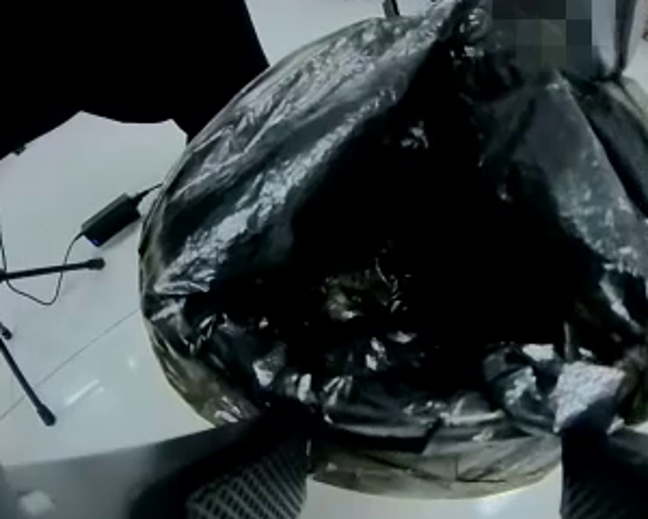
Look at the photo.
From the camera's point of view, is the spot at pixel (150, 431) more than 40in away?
No
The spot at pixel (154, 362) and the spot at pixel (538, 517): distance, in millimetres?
The spot at pixel (154, 362) and the spot at pixel (538, 517) sit about 536mm from each other.
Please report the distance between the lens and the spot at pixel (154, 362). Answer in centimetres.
From where the picture was taken, the spot at pixel (154, 362) is about 48.1cm away.
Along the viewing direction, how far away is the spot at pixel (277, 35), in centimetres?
The estimated depth of the spot at pixel (277, 35) from the camera is 134.6cm.
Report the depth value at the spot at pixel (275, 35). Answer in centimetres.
The spot at pixel (275, 35) is at a depth of 134.8cm.
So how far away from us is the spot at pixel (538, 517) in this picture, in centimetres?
The range from the camera to the spot at pixel (538, 517) is 23.3cm.
